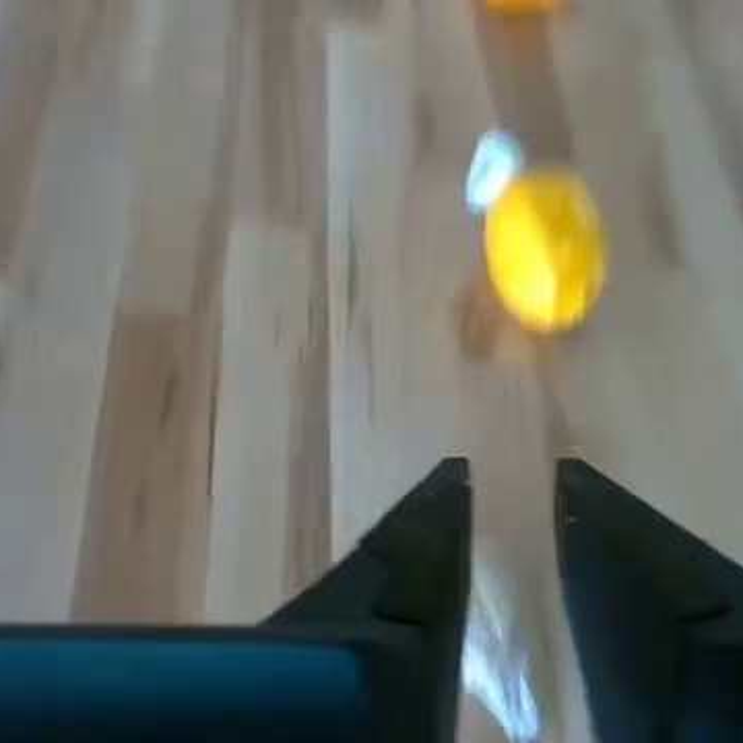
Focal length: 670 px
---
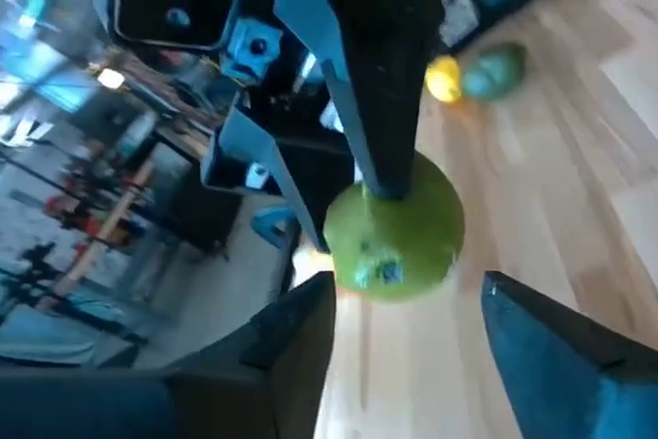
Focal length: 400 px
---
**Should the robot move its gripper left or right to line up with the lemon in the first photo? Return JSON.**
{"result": "right"}

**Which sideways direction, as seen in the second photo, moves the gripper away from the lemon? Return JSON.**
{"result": "left"}

